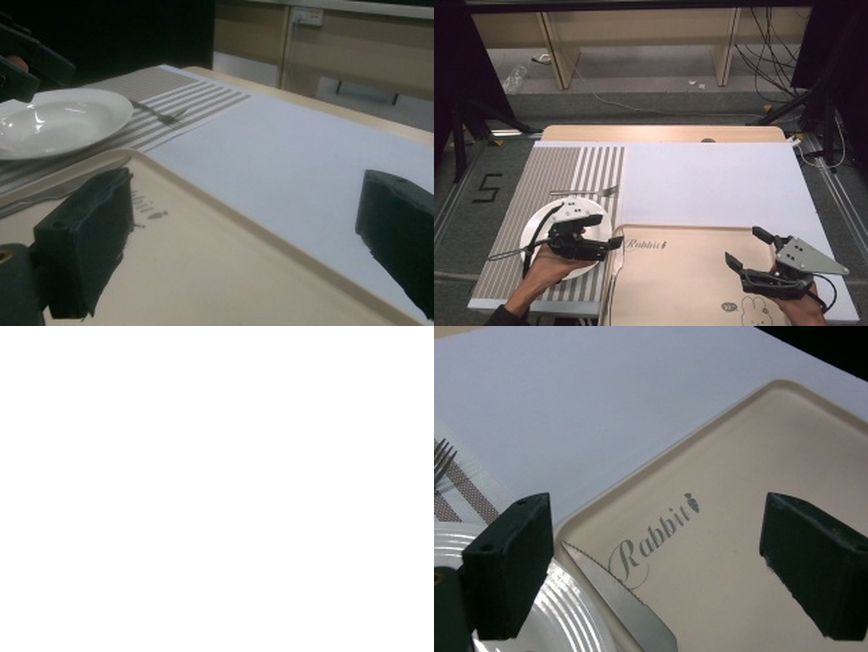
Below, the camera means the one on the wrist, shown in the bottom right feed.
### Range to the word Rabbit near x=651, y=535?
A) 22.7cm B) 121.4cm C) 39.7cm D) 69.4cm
A

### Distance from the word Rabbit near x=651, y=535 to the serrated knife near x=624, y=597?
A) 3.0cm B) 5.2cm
B

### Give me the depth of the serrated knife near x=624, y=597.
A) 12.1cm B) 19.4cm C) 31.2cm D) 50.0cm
B

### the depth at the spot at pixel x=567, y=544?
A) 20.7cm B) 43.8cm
A

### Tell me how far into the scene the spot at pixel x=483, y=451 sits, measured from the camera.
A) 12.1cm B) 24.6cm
B

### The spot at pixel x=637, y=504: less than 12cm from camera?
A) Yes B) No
B

